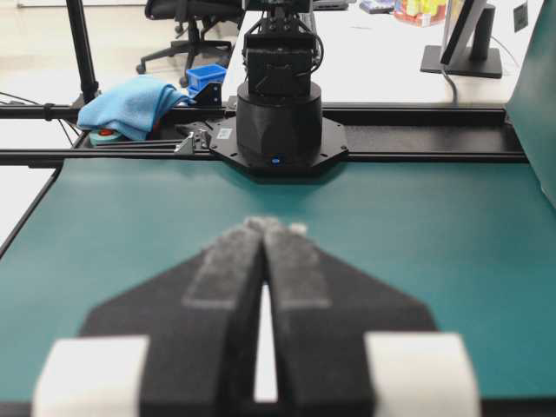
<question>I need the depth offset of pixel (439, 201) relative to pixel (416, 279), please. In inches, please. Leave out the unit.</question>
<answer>6</answer>
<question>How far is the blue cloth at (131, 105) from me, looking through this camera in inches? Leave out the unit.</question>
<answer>34</answer>
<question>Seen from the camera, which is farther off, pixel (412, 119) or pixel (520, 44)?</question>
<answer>pixel (520, 44)</answer>
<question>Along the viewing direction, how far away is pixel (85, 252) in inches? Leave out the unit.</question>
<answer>25</answer>
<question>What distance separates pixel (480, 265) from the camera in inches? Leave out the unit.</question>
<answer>25</answer>
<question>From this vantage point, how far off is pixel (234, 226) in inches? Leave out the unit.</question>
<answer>27</answer>
